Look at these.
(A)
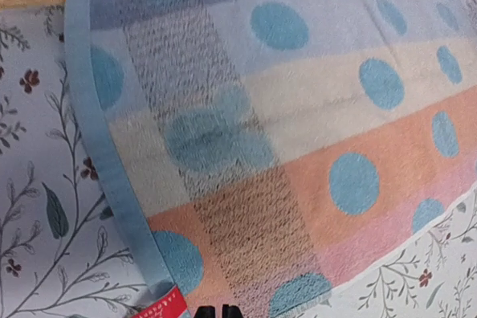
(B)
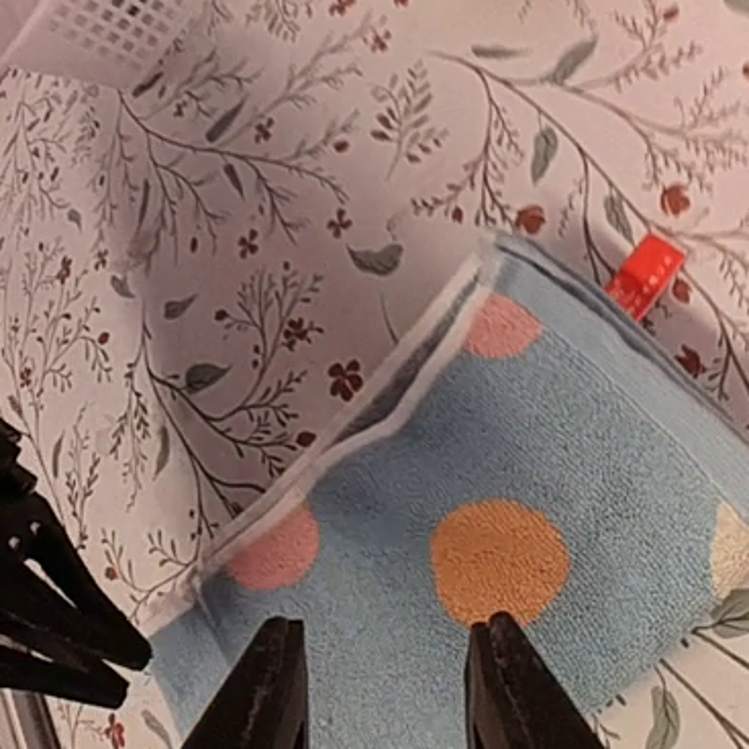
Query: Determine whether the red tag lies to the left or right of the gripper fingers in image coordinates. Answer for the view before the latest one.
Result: left
